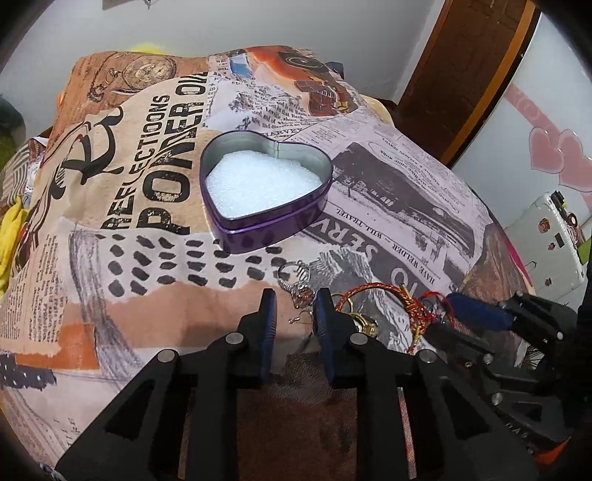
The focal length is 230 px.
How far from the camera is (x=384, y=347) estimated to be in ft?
0.235

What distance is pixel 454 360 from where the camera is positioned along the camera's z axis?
0.336ft

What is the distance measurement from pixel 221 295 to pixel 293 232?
67mm

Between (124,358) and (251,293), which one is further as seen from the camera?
(251,293)

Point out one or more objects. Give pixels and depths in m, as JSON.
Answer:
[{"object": "purple heart-shaped tin", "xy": [265, 194], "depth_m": 0.150}]

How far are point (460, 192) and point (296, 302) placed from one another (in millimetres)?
273

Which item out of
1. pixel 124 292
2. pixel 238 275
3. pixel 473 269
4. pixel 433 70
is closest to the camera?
pixel 124 292

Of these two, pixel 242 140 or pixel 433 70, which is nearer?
pixel 242 140

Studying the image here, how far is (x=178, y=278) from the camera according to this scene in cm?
11.5

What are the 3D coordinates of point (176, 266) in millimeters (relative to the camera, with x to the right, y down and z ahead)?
(-71, 17, 121)

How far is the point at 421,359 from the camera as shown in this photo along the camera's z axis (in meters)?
0.062

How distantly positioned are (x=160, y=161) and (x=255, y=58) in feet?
1.770

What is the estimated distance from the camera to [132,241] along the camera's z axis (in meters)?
0.114

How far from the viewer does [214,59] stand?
0.498 meters

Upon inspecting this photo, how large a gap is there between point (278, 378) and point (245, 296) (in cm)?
5.0

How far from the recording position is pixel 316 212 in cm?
16.6

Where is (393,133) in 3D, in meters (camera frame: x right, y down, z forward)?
(0.144, -0.157, 0.292)

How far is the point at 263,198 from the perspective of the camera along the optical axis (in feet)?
0.482
